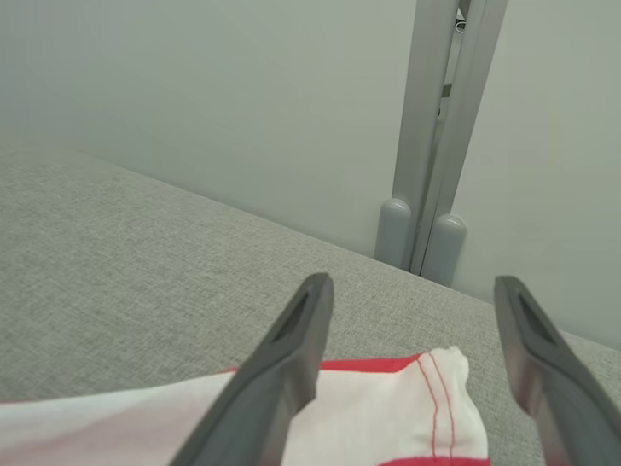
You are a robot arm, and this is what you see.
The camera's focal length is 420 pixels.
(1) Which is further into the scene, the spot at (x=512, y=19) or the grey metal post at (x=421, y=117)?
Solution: The grey metal post at (x=421, y=117).
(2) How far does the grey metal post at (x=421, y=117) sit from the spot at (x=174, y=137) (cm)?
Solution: 35.5 cm.
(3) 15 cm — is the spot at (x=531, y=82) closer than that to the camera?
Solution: No.
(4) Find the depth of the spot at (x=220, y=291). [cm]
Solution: 21.6 cm.
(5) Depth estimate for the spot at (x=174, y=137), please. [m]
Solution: 0.629 m.
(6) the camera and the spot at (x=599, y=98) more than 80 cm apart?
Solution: No.
